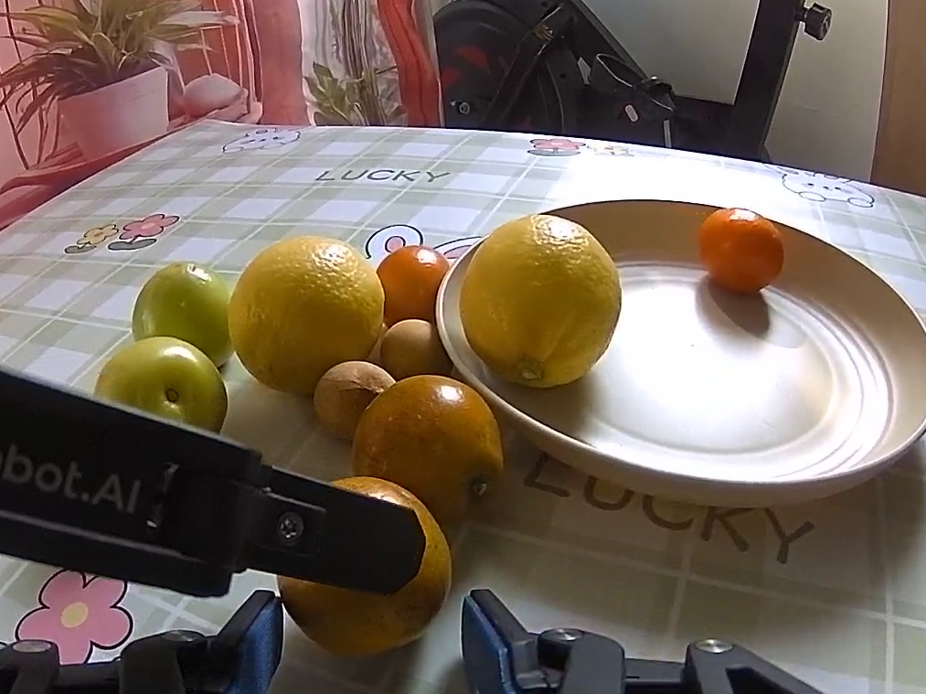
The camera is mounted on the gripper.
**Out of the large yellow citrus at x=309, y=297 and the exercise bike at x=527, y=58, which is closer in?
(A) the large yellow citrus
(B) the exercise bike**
(A)

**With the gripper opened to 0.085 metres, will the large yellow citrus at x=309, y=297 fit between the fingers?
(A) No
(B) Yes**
(B)

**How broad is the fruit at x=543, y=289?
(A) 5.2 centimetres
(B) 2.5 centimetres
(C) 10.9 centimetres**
(A)

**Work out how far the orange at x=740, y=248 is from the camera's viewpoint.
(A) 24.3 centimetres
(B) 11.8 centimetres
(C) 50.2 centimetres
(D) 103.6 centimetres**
(A)

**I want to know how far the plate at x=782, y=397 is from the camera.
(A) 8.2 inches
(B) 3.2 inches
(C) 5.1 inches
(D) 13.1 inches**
(A)

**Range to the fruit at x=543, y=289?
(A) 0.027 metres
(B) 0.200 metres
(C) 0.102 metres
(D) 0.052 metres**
(B)

